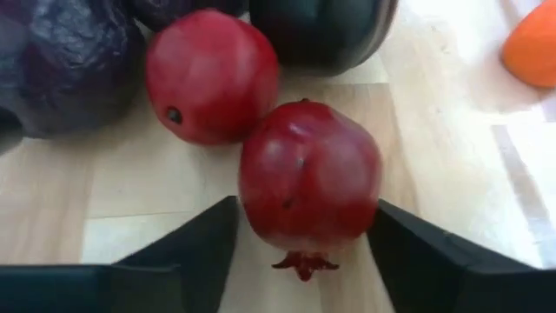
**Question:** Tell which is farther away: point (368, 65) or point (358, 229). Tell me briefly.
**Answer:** Point (368, 65) is more distant.

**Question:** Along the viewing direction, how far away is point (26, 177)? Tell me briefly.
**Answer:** It's 4.4 inches away.

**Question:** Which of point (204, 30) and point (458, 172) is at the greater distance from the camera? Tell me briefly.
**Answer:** Point (458, 172) is further.

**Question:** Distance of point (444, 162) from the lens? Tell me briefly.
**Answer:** The depth is 5.0 inches.

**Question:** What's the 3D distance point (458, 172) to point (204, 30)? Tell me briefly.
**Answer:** Roughly 4.7 inches.

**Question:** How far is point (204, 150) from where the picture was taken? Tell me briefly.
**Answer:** 4.8 inches from the camera.

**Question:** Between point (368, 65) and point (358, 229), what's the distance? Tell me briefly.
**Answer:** I get 3.6 inches.

